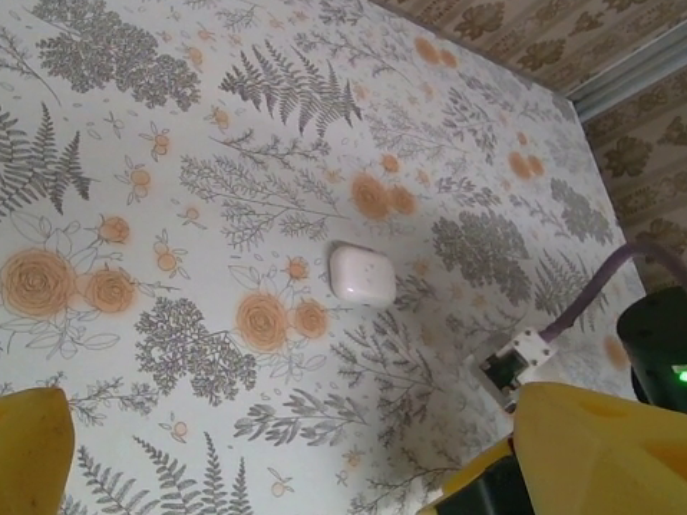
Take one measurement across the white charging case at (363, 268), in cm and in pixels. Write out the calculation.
Physical size: about 4.3 cm
Opposite edges: (358, 302), (366, 249)
Size in the image = sqrt((366 - 358)^2 + (302 - 249)^2) = 54 px
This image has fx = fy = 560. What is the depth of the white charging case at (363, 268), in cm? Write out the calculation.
Distance = focal length * physical size / size in the image = 560 * 4.3 / 54 = 44.6 cm
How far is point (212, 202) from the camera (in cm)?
40.4
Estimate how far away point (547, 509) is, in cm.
8.2
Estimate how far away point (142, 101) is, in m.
0.406
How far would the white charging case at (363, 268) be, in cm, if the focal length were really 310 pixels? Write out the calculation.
Distance = focal length * physical size / size in the image = 310 * 4.3 / 54 = 24.7 cm
